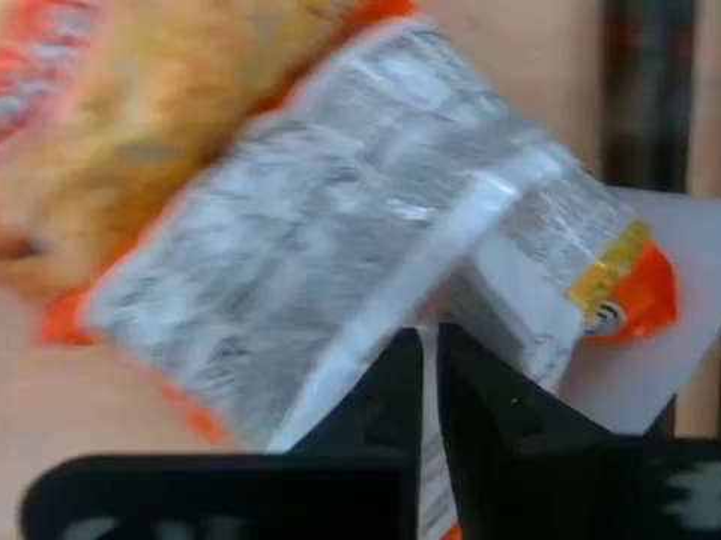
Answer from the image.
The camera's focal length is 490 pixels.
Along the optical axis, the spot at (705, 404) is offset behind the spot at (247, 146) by 7.1 cm.
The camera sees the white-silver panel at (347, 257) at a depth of 11.3 cm.
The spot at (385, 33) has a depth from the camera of 12.1 cm.
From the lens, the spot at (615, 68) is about 16.1 cm away.
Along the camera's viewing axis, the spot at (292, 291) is 11.3 cm out.
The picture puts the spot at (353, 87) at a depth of 11.9 cm.
